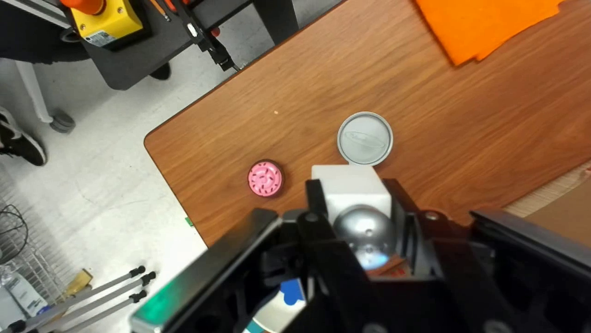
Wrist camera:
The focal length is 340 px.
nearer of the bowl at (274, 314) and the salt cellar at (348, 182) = The salt cellar.
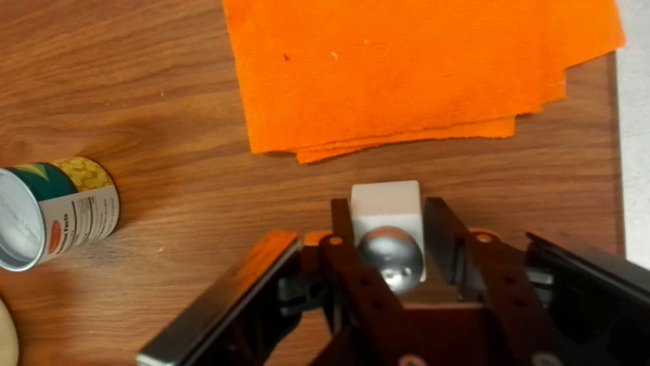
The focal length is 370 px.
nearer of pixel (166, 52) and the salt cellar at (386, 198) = The salt cellar at (386, 198).
